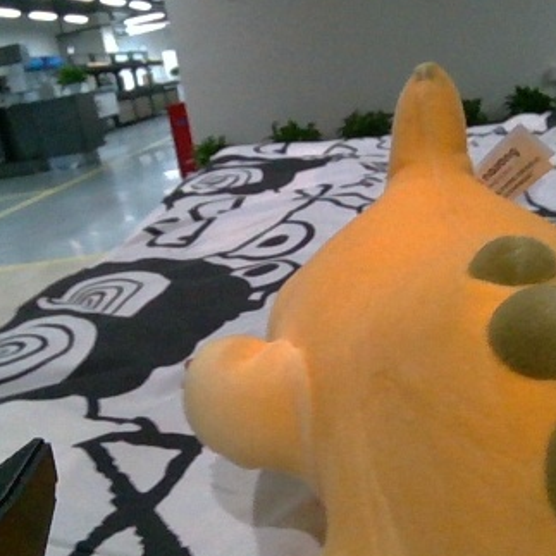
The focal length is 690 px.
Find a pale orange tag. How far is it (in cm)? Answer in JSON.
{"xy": [515, 162], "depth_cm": 28.3}
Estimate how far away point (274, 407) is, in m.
0.211
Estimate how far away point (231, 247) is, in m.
0.726
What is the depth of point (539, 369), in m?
0.124
